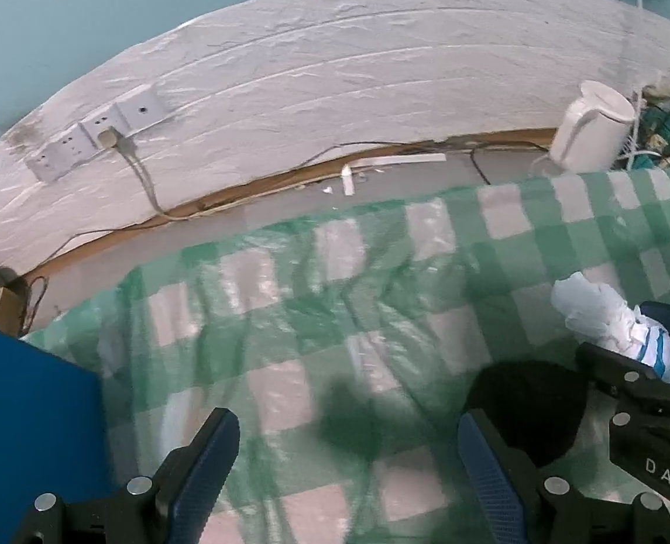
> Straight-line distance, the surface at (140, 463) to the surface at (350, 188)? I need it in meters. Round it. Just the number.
0.65
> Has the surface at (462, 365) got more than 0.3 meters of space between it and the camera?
No
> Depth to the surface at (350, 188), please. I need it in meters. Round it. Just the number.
0.72
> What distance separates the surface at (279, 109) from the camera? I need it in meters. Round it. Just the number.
0.60
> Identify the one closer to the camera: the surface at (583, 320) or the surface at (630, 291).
surface at (583, 320)
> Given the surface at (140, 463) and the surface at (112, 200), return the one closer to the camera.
surface at (140, 463)
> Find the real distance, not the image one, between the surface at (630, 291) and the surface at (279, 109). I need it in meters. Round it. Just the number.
0.60
